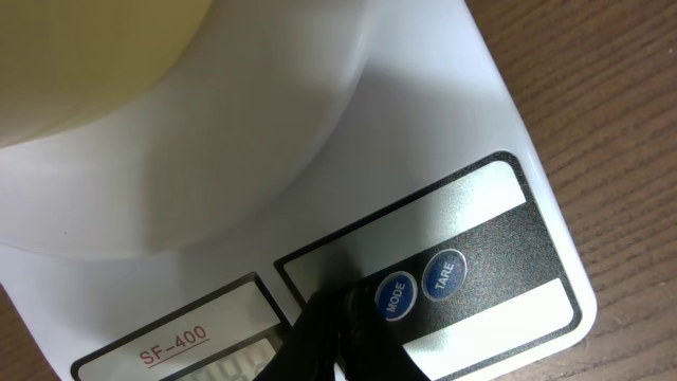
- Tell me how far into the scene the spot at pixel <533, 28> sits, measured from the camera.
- approximately 10.1 cm
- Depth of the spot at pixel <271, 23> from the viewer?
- approximately 7.4 cm
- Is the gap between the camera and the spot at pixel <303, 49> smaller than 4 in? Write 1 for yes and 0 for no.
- 1
